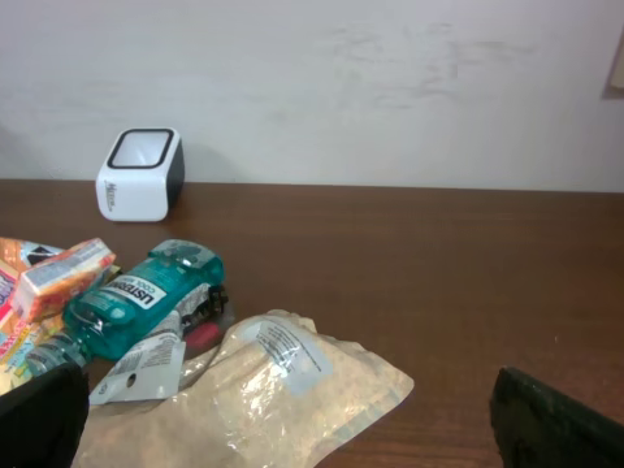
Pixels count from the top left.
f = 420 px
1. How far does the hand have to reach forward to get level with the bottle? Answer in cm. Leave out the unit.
19.3
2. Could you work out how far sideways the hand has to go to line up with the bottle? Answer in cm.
13.6 left
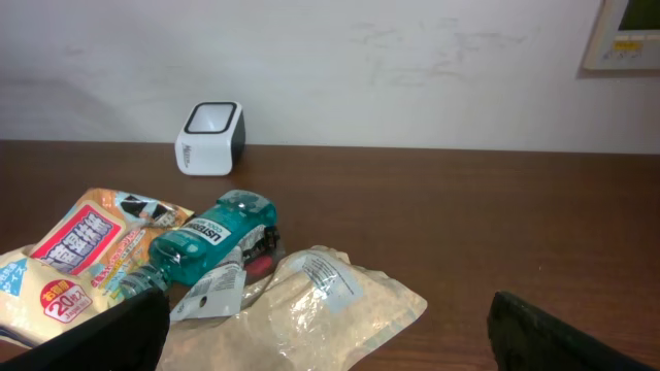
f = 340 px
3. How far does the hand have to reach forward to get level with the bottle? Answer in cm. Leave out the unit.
19.6
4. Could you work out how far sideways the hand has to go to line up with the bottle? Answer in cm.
13.5 left
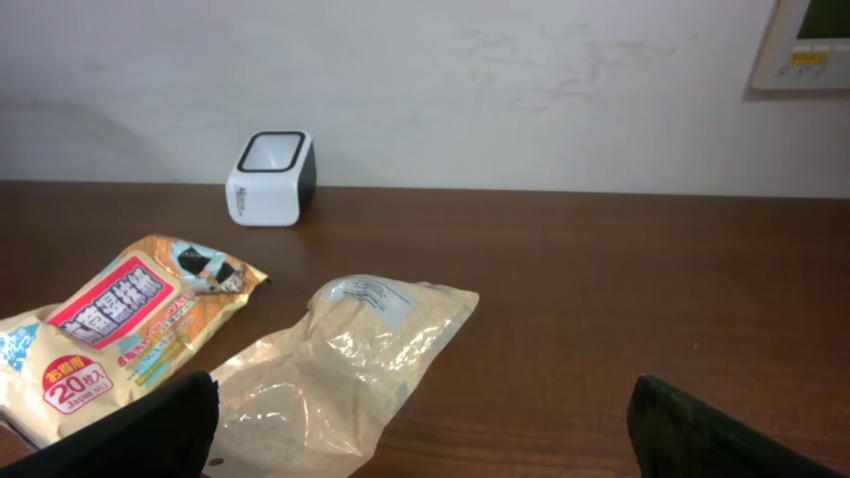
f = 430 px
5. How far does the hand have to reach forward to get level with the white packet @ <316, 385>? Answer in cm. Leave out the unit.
13.2
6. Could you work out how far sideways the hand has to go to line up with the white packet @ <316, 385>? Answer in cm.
6.6 left
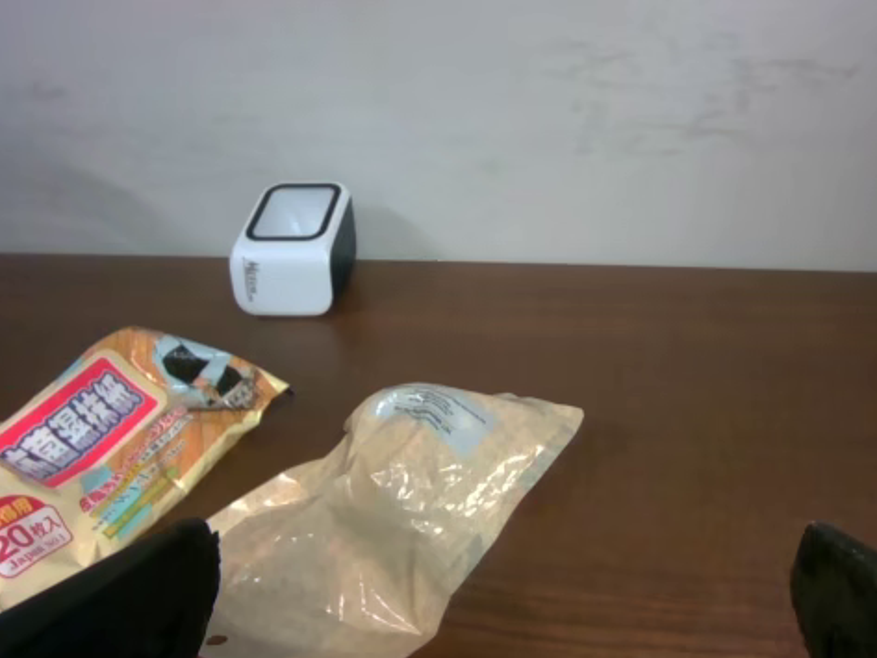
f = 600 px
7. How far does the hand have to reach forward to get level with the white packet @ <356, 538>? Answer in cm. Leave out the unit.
14.8
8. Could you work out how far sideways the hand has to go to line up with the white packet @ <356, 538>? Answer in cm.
7.1 left
